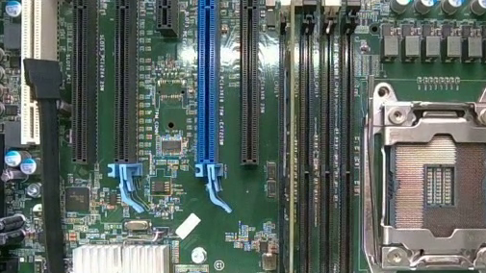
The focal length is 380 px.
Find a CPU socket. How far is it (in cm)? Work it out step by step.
Position in the image: (441, 186)
Endpoints: (439, 103), (439, 269)
Apparent span = 269 − 103 = 166 px
Real span ≈ 8.3 cm
Distance from the camera = focal length × real span / apparent span = 380 × 8.3 / 166 = 19.0 cm
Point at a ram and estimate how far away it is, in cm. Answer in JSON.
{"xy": [293, 145], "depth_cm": 18.6}
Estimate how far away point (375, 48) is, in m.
0.191
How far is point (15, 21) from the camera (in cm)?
18.6
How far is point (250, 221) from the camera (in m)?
0.191
